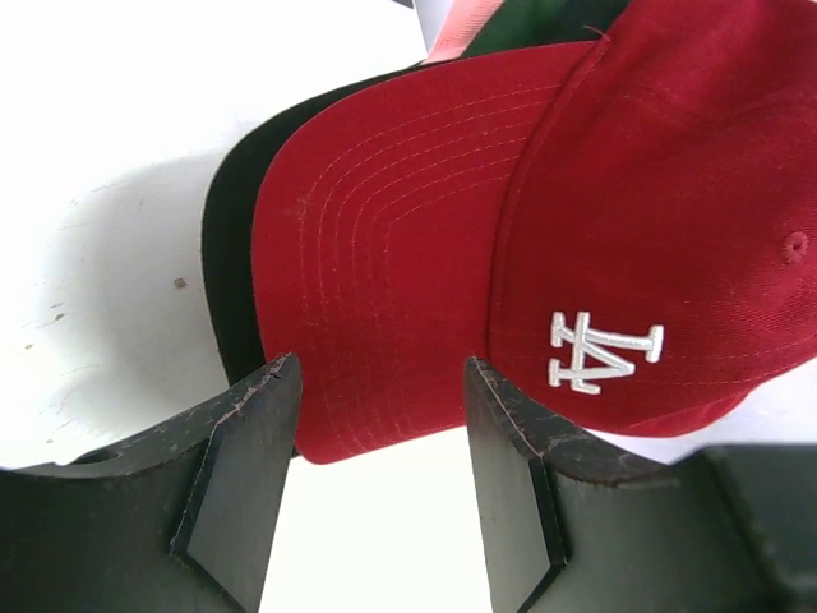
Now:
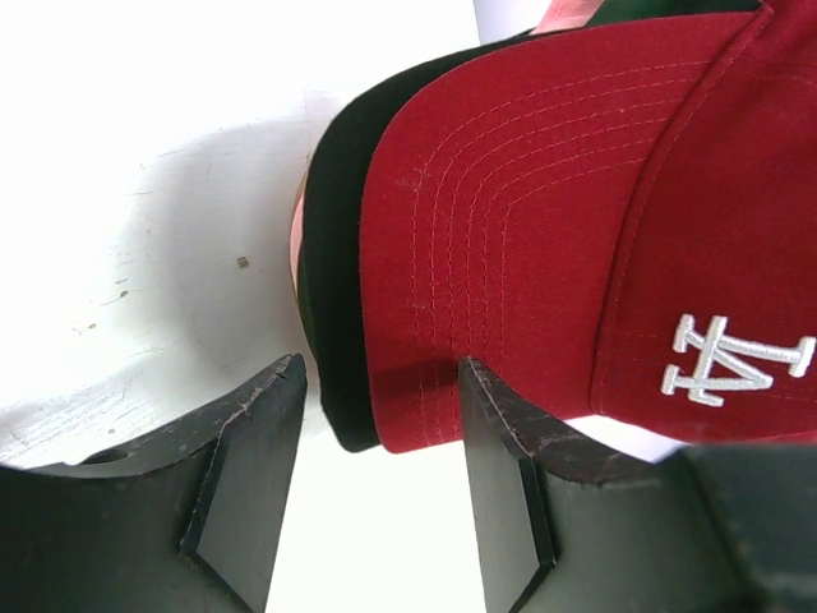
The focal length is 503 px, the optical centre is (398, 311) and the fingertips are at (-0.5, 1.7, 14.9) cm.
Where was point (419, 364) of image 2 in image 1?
[320, 377]
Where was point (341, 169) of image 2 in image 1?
[235, 198]
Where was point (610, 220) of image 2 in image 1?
[482, 230]
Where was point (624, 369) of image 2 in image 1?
[515, 366]
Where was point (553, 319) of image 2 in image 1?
[443, 326]
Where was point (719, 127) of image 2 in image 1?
[566, 144]
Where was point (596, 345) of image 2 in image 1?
[488, 346]
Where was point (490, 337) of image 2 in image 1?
[384, 347]
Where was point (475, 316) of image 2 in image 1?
[367, 328]
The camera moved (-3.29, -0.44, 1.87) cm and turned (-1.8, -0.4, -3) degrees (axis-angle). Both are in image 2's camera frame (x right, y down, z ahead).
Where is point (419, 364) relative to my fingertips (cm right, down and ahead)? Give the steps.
In image 1: (320, 377)
Lens distortion: small
Without the rotation = (320, 377) rotated by (1.8, 0.4, 3) degrees = (321, 357)
Shift in x = 321 − 419 = -98 px
Pixels from centre = 321 − 398 = -77 px
Depth = (focal length × move right − pixels from centre × move ahead) / shift = (503 × (-3.29) − (-77) × 1.87) / (-98) = (-1654.87 − (-143.99)) / (-98) = -1510.88 / (-98) = 15.4 cm
Right of the camera = (x − centre x) × depth / focal length = (419 − 398) × 15.4 / 503 = 0.6 cm
Down from the camera = (y − centre y) × depth / focal length = (364 − 311) × 15.4 / 503 = 1.6 cm
Offset = (right, down, depth) − fingertips = (0.6, 1.6, 15.4) − (-0.5, 1.7, 14.9) = (1.1, -0.1, 0.5) cm
If I closed now, would that point be between the fingertips? yes
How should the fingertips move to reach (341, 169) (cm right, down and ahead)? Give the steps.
In image 1: (235, 198)
Lens distortion: small
Without the rotation = (235, 198) rotated by (1.8, 0.4, 3) degrees = (244, 173)
Shift in x = 244 − 341 = -97 px
Pixels from centre = 244 − 398 = -154 px
Depth = (focal length × move right − pixels from centre × move ahead) / shift = (503 × (-3.29) − (-154) × 1.87) / (-97) = (-1654.87 − (-287.98)) / (-97) = -1366.89 / (-97) = 14.1 cm
Right of the camera = (x − centre x) × depth / focal length = (341 − 398) × 14.1 / 503 = -1.6 cm
Down from the camera = (y − centre y) × depth / focal length = (169 − 311) × 14.1 / 503 = -4.0 cm
Offset = (right, down, depth) − fingertips = (-1.6, -4.0, 14.1) − (-0.5, 1.7, 14.9) = (-1.1, -5.7, -0.8) cm
If I closed now, would that point be between the fingertips? no
